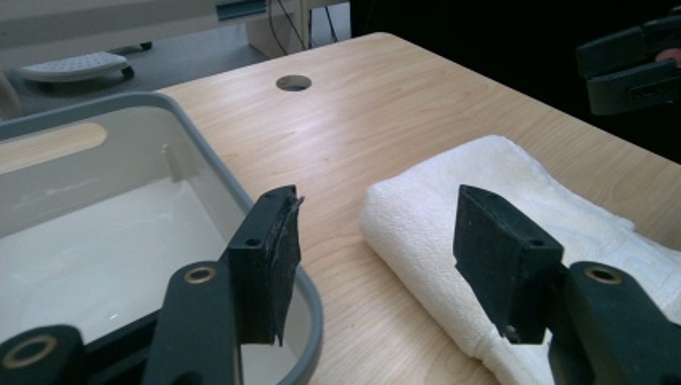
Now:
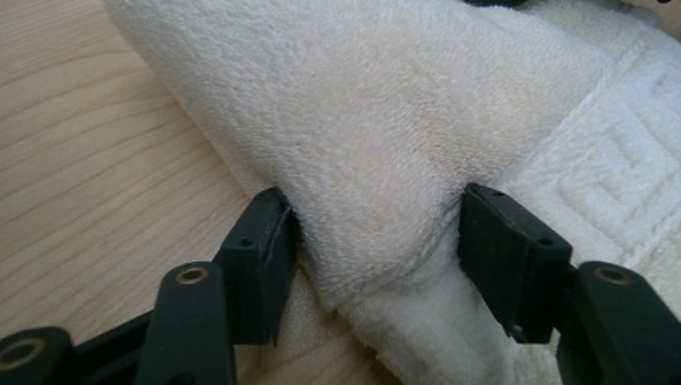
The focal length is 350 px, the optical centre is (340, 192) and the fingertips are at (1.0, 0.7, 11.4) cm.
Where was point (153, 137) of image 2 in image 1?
[366, 278]
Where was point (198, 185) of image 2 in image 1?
[388, 301]
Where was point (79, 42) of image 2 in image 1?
[327, 231]
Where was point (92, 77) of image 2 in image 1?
[335, 248]
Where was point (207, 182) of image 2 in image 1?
[393, 299]
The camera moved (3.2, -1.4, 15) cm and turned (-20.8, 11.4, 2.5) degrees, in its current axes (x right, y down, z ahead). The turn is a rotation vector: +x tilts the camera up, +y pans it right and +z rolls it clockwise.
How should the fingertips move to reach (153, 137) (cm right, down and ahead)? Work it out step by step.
Match in image 1: (366, 278)
Lens distortion: small
Corrected for the turn = (366, 278) rotated by (20.8, -11.4, -2.5) degrees = (296, 149)
Disparity in x = 296 - 153 = 143 px
Pixels from centre = 296 - 340 = -44 px
Depth = (focal length × move right - pixels from centre × move ahead) / disparity = (350 × 3.2 - (-44) × 15) / 143 = (1120 - (-660)) / 143 = 1780 / 143 = 12.4 cm
Right of the camera = (x - centre x) × depth / focal length = (153 - 340) × 12.4 / 350 = -6.6 cm
Down from the camera = (y - centre y) × depth / focal length = (137 - 192) × 12.4 / 350 = -1.9 cm
Offset = (right, down, depth) - fingertips = (-6.6, -1.9, 12.4) - (1.0, 0.7, 11.4) = (-7.6, -2.6, 1.0) cm
Between the fingers? no
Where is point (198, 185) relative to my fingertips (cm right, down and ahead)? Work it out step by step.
Match in image 1: (388, 301)
Lens distortion: small
Corrected for the turn = (388, 301) rotated by (20.8, -11.4, -2.5) degrees = (319, 169)
Disparity in x = 319 - 198 = 121 px
Pixels from centre = 319 - 340 = -21 px
Depth = (focal length × move right - pixels from centre × move ahead) / disparity = (350 × 3.2 - (-21) × 15) / 121 = (1120 - (-315)) / 121 = 1435 / 121 = 11.9 cm
Right of the camera = (x - centre x) × depth / focal length = (198 - 340) × 11.9 / 350 = -4.8 cm
Down from the camera = (y - centre y) × depth / focal length = (185 - 192) × 11.9 / 350 = -0.2 cm
Offset = (right, down, depth) - fingertips = (-4.8, -0.2, 11.9) - (1.0, 0.7, 11.4) = (-5.8, -0.9, 0.5) cm
Between the fingers? no
